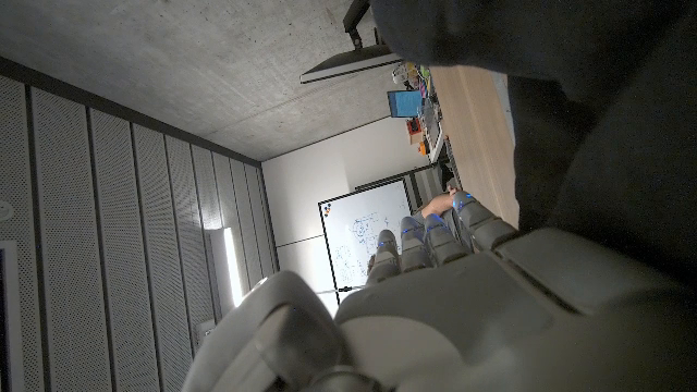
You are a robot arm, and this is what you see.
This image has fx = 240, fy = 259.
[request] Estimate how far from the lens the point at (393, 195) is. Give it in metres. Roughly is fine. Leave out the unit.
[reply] 2.00
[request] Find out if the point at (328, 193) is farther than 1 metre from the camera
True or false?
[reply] true
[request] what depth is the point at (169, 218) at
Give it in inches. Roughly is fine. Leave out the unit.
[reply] 60
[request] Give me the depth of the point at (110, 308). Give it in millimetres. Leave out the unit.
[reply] 1140
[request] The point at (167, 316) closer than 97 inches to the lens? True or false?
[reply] true
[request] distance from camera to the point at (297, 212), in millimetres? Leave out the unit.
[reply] 2504
